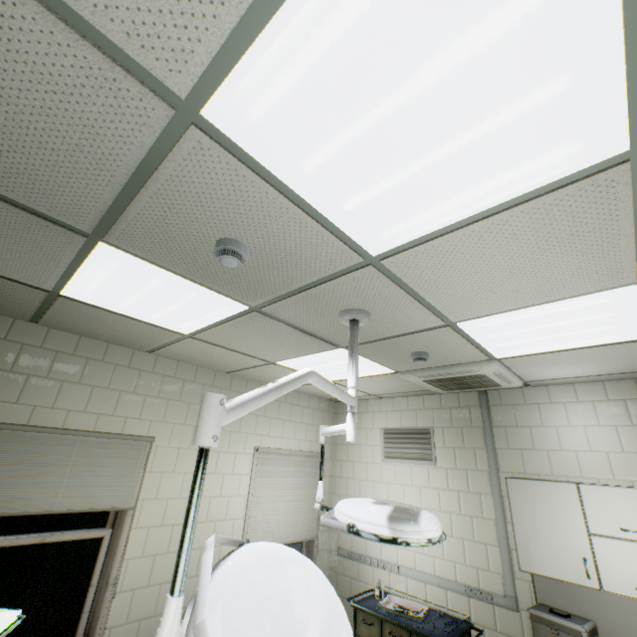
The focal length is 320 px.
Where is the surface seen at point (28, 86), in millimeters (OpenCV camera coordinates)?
(-855, -685, 939)

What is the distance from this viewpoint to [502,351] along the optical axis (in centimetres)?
274

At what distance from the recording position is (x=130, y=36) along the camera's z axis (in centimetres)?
81

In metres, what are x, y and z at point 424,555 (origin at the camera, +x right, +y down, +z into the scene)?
(1.31, 2.94, 3.94)

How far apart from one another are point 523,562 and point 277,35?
424 centimetres

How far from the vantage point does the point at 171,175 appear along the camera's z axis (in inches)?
47.7

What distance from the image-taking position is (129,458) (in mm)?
3182

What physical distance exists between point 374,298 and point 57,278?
2034 mm

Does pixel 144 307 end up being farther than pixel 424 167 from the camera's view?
Yes

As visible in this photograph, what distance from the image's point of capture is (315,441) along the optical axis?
513 centimetres

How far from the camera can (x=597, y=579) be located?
8.71 feet

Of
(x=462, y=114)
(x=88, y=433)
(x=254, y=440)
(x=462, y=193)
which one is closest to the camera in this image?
(x=462, y=114)

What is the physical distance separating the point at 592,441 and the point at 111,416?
16.0ft

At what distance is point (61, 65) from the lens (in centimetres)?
88

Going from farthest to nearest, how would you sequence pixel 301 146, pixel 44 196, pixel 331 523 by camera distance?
pixel 331 523
pixel 44 196
pixel 301 146

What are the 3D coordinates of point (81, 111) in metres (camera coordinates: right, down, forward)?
(-0.75, -0.65, 1.00)

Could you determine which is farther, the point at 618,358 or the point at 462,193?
the point at 618,358

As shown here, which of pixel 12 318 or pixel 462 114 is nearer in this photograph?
pixel 462 114

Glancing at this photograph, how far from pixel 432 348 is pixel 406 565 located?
3.13 m

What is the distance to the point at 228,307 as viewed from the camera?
2273 mm

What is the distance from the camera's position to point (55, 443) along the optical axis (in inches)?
110

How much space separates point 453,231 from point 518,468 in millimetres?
3461

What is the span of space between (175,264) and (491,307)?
1.92 m
